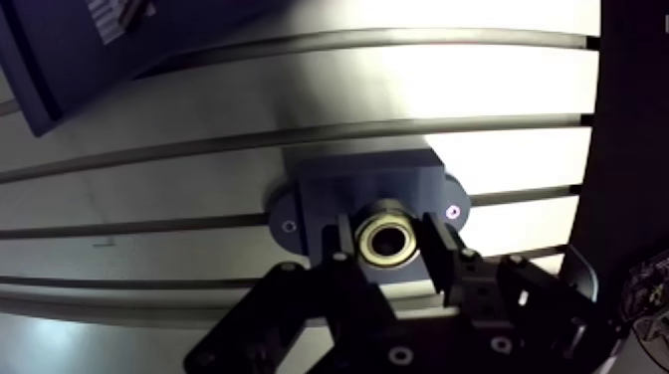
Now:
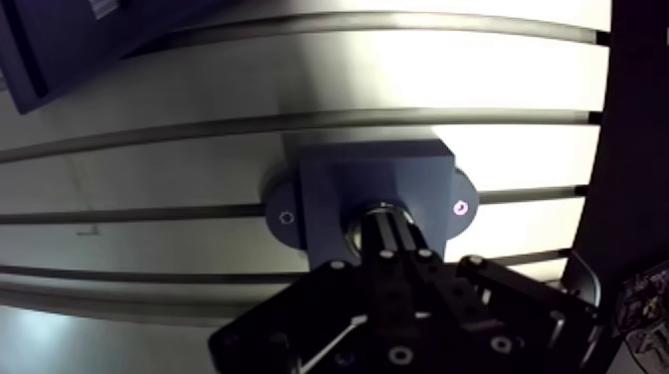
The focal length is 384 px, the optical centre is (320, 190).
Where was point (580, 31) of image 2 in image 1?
[571, 37]
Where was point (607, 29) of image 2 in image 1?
[597, 34]
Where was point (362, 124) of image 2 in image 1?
[358, 136]
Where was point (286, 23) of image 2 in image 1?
[287, 43]
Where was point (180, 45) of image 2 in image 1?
[184, 66]
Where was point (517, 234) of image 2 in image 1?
[512, 234]
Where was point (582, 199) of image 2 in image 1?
[576, 197]
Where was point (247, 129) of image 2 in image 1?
[251, 144]
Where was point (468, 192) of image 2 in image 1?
[460, 197]
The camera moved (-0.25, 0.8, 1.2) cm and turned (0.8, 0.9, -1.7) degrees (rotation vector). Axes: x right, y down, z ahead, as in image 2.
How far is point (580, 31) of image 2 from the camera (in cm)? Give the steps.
In image 1: (571, 37)
Lens distortion: too large to triangulate
Depth ~ 17.0 cm
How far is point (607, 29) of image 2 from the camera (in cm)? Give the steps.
In image 1: (597, 34)
Lens distortion: too large to triangulate
Depth ~ 16.1 cm
